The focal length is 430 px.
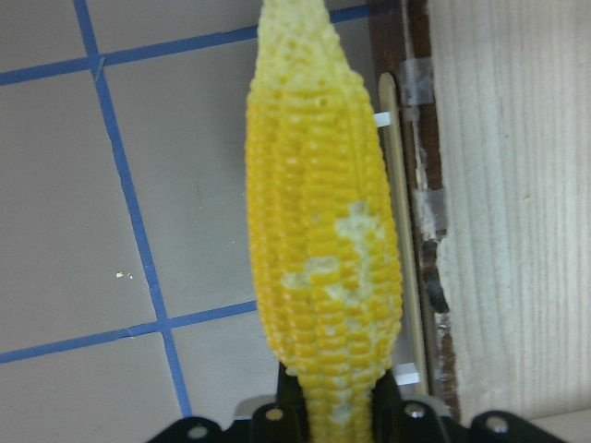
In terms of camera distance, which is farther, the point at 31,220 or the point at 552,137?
the point at 31,220

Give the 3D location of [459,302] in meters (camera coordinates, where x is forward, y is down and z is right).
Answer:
(0.303, 0.056, 0.114)

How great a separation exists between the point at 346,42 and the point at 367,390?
1.058ft

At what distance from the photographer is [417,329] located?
26.7cm

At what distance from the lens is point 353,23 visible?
0.369m

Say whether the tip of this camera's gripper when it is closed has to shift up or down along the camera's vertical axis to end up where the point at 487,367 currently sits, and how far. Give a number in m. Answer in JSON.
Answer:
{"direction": "down", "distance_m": 0.049}

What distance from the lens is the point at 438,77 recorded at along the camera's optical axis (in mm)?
271

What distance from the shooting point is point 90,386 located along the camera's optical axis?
41.2cm

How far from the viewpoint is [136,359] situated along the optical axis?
410mm

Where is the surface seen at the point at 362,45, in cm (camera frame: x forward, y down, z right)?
(37.3, -15.5, 5.6)

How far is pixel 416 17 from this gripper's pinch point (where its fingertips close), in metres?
0.161

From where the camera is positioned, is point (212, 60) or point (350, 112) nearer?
point (350, 112)

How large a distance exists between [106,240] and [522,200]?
1.116 ft

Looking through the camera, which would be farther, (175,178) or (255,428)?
(175,178)

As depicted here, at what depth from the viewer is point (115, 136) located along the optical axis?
14.57 inches

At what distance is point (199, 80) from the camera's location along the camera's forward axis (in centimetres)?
36.8

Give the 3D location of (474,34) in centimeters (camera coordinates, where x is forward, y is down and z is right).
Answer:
(26.8, -11.8, 11.0)

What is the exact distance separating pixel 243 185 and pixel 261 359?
171 mm

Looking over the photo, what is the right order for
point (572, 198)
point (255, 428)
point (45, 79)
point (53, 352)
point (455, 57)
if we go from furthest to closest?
point (53, 352)
point (45, 79)
point (572, 198)
point (455, 57)
point (255, 428)

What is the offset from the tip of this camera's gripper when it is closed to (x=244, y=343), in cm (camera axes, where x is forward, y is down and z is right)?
(25.5, 5.9, -6.5)

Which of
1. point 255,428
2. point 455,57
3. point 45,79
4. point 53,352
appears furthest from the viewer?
point 53,352

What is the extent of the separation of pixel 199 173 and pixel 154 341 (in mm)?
166

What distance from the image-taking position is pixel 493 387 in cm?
31.8

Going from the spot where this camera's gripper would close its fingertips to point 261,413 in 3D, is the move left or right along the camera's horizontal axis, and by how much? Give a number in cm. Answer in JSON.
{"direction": "left", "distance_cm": 2.2}

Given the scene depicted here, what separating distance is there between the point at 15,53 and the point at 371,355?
38.6cm

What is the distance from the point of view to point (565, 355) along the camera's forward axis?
12.48 inches

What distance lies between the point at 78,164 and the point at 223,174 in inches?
4.94
